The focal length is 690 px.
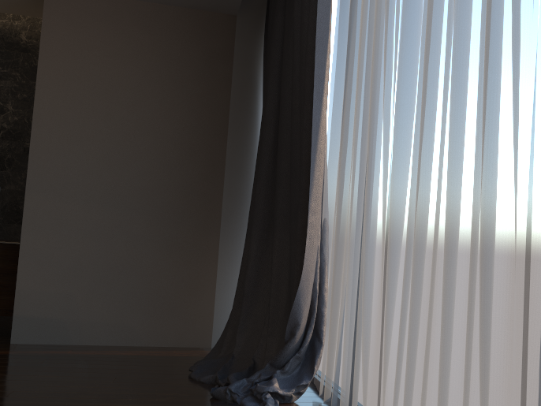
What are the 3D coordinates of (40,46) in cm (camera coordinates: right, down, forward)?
(-159, -110, 515)

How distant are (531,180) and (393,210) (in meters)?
0.94

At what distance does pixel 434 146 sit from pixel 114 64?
3.44 meters

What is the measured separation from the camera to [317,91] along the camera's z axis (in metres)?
3.39

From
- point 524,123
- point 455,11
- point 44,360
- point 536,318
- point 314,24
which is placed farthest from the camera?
point 44,360

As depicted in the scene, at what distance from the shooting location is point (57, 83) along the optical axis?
16.9 ft

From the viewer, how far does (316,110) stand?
3391mm

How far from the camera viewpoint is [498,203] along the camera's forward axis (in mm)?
1803

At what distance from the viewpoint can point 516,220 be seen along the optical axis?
5.60ft

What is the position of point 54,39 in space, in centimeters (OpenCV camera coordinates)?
(-151, -115, 516)

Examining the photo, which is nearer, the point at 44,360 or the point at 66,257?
the point at 44,360

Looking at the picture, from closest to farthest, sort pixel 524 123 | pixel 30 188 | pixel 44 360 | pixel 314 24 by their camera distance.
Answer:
1. pixel 524 123
2. pixel 314 24
3. pixel 44 360
4. pixel 30 188

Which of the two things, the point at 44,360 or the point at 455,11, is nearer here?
the point at 455,11

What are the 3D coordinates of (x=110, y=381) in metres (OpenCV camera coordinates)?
(-0.84, 0.95, 3.88)

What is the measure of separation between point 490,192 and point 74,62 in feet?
13.2

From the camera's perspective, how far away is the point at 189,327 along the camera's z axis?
5.19 meters

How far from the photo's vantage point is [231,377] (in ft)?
12.2

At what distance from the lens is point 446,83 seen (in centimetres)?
222

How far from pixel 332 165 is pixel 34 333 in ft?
8.63

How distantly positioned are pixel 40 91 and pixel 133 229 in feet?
3.77

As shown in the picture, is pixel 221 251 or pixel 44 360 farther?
pixel 221 251

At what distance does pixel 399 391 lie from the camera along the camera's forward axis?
96.5 inches

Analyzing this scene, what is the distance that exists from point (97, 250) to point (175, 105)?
1183 mm
